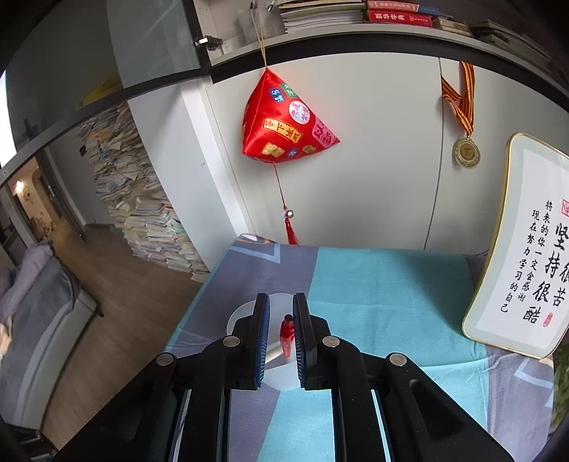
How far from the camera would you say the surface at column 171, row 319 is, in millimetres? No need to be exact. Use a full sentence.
The surface at column 171, row 319 lies at roughly 941 millimetres from the camera.
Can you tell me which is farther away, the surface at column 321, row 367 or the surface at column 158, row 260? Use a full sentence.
When the surface at column 321, row 367 and the surface at column 158, row 260 are compared by camera distance, the farther is the surface at column 158, row 260.
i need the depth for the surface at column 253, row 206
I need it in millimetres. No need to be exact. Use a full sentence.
The camera depth at the surface at column 253, row 206 is 634 millimetres.
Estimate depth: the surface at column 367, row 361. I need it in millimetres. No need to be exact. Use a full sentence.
The distance between the lens and the surface at column 367, row 361 is 68 millimetres.
